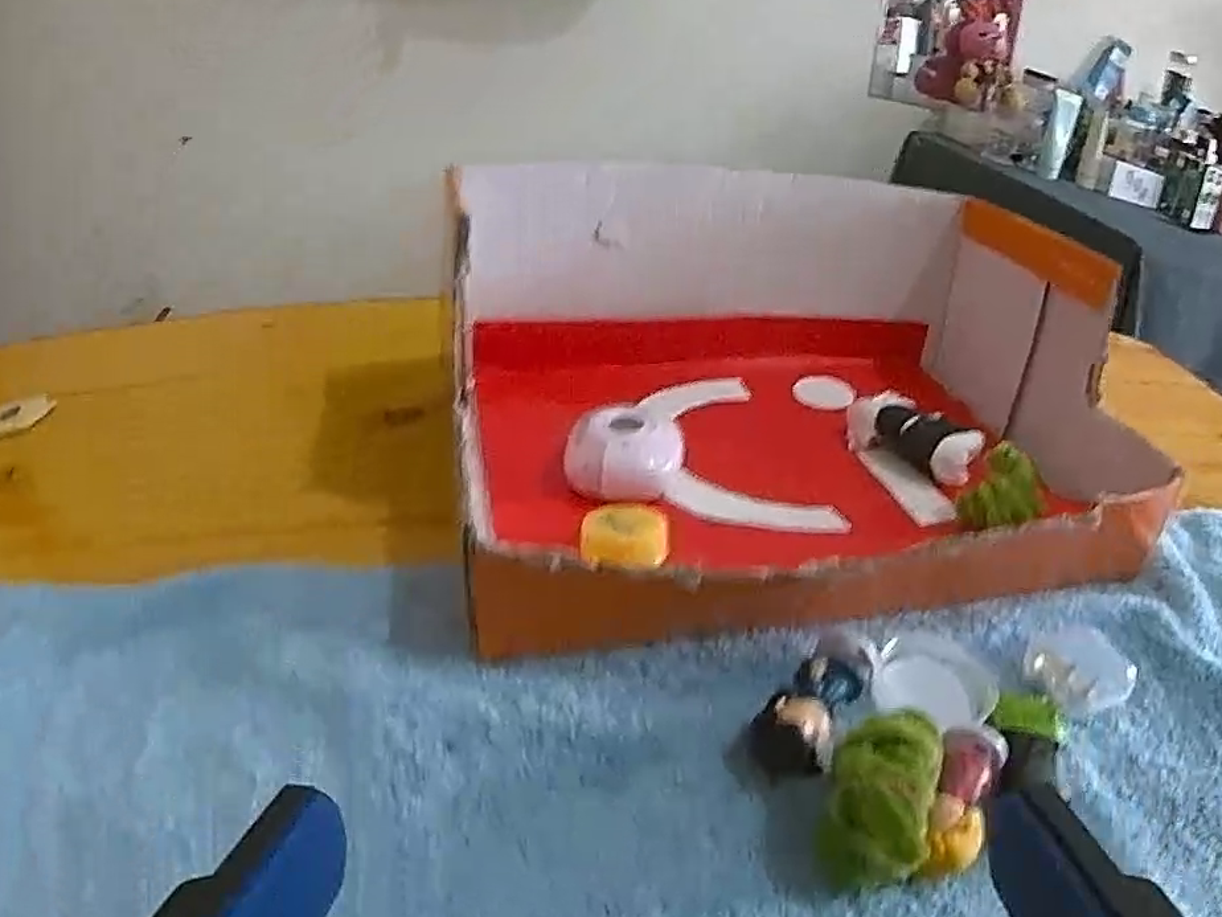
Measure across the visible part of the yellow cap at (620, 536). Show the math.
True span ≈ 3.1 cm
Opposite edges: (579, 536), (668, 536)
Apparent span = 668 - 579 = 89 px
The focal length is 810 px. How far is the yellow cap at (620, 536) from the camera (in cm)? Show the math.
Depth = focal length × true span / apparent span = 810 × 3.1 / 89 = 28.2 cm
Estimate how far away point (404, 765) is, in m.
0.219
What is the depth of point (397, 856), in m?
0.195
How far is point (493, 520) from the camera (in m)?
0.309
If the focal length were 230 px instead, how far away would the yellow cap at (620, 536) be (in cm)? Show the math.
Depth = focal length × true span / apparent span = 230 × 3.1 / 89 = 8.0 cm
